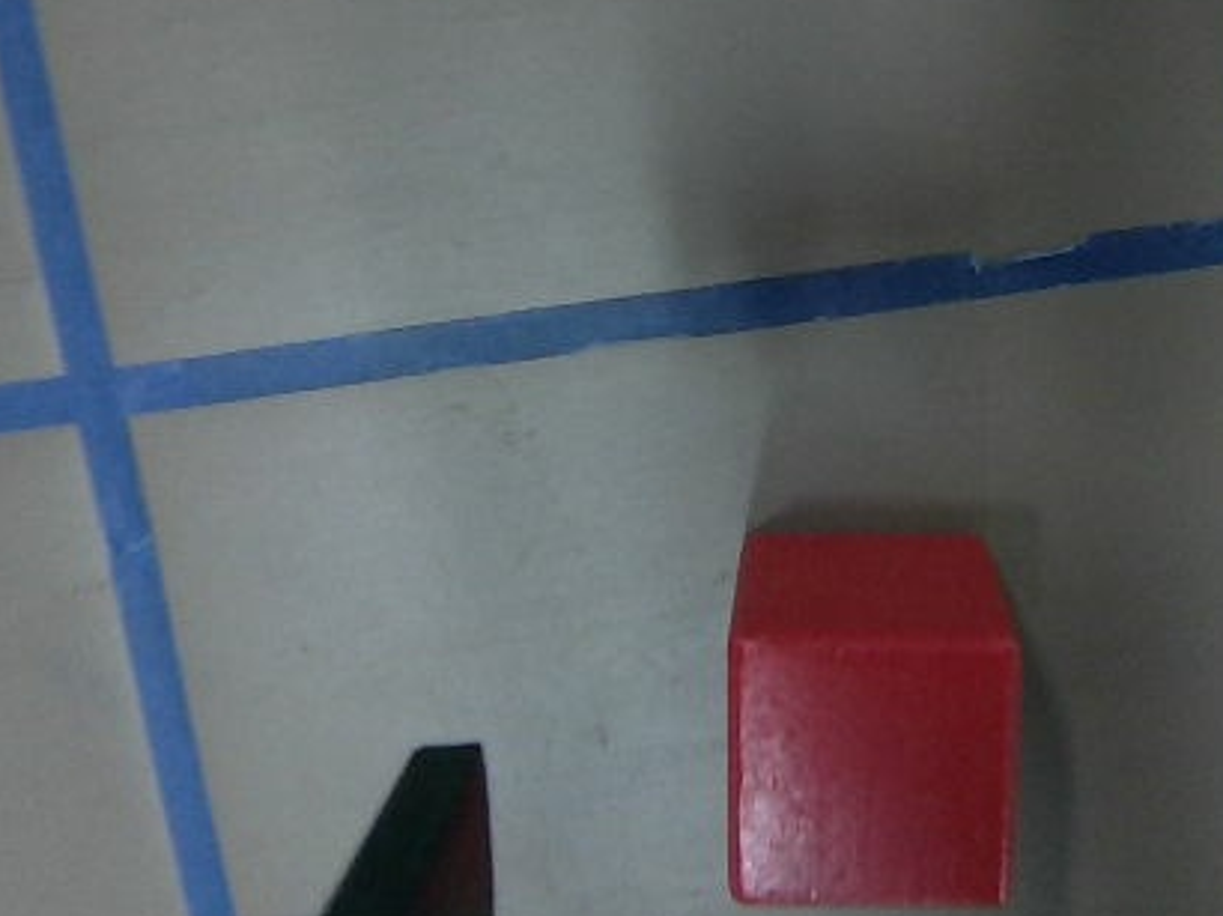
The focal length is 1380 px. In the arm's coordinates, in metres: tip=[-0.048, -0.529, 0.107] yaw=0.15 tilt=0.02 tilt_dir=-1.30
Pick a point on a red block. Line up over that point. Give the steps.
Red block: pixel (875, 640)
Where the gripper would land: (857, 479)
Gap right in the image ≈ 0.001 m
Gap up in the image ≈ -0.014 m
Image right, in the arm's axes = (cos(yaw), sin(yaw)) = (cos(0.15), sin(0.15)) = (0.989, 0.149)
Image up, in the arm's axes = (-sin(yaw), cos(yaw)) = (-0.149, 0.989)
Move = gap right × image right + gap up × image up = 0.001 × (0.989, 0.149) + (-0.014) × (-0.149, 0.989) = (0.003, -0.014) m
Target = tip + move = (-0.048, -0.529) + (0.003, -0.014) = (-0.045, -0.543) m
Distance to move = √(0.003² + (-0.014)²) = 0.014 m
Lined up to begin with (within 0.02 m)? 0.014 < 0.02, so yes
